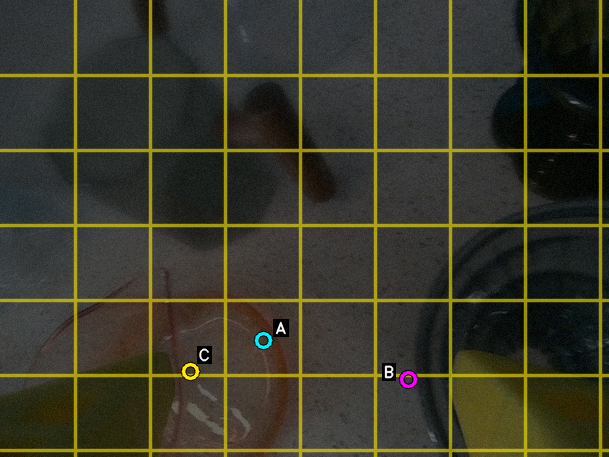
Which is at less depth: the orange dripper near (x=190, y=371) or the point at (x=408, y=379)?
The point at (x=408, y=379)

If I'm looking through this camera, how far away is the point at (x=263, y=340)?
21.5 centimetres

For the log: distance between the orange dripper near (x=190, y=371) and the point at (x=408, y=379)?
12.7 centimetres

